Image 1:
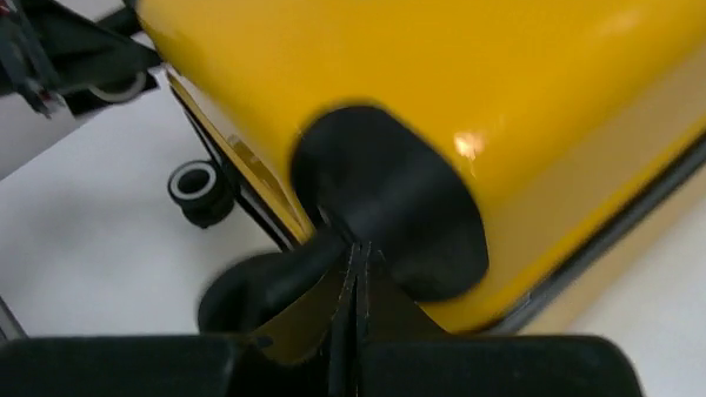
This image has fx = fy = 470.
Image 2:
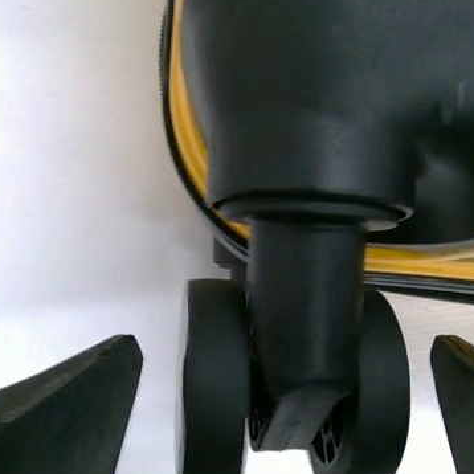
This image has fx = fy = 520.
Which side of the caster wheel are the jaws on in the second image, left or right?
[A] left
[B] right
[A]
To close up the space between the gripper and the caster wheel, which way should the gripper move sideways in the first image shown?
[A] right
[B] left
[B]
